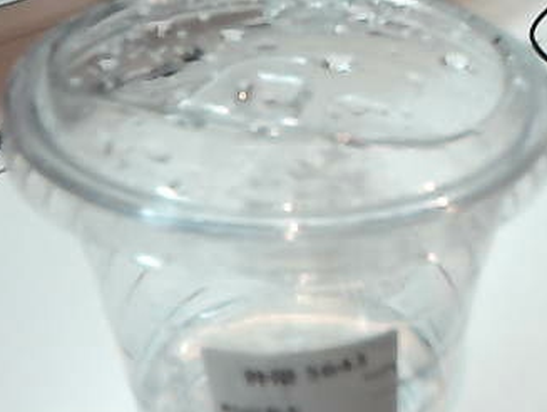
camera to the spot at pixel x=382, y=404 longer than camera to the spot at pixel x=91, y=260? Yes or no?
No.
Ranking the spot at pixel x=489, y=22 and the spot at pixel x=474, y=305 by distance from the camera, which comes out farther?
The spot at pixel x=489, y=22.
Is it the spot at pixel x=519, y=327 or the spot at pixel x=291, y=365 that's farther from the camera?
The spot at pixel x=519, y=327.
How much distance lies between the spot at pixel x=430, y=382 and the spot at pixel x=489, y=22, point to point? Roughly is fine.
24 cm.
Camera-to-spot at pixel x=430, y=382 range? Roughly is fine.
23 cm.
